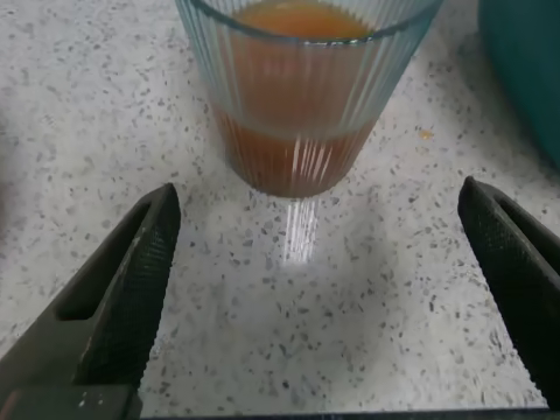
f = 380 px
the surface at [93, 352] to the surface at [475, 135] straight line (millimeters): 215
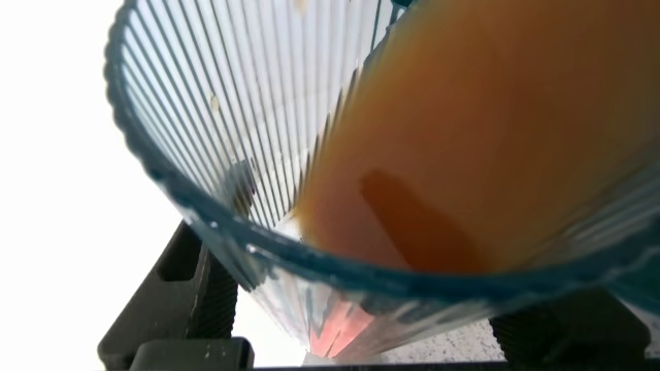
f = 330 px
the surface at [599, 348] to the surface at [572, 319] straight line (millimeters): 7
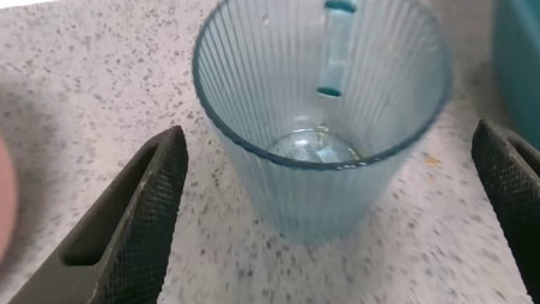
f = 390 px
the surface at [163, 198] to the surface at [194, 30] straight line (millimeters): 209
